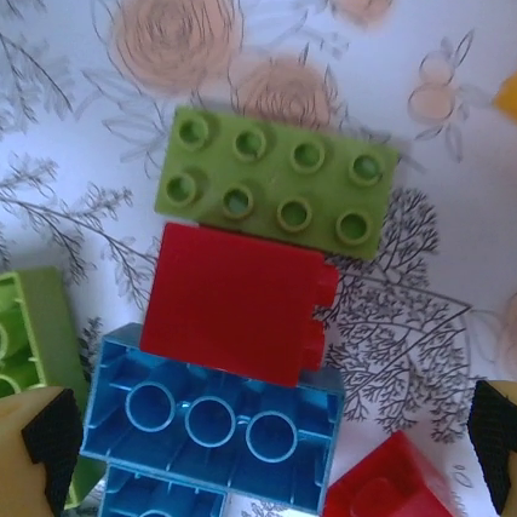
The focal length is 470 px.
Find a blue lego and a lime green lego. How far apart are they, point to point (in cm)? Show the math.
Blue lego: pixel (189, 425), depth ≈ 11.8 cm
Lime green lego: pixel (273, 181), depth ≈ 13.0 cm
Offset in the image plane ≈ 6.6 cm
Depth offset = 13.0 - 11.8 = 1.2 cm
Distance = √(offset in the image plane² + depth offset²) = √(6.6² + 1.2²) = 6.7 cm
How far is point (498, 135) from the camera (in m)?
0.135
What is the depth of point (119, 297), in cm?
14.5
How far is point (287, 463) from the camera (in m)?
0.123
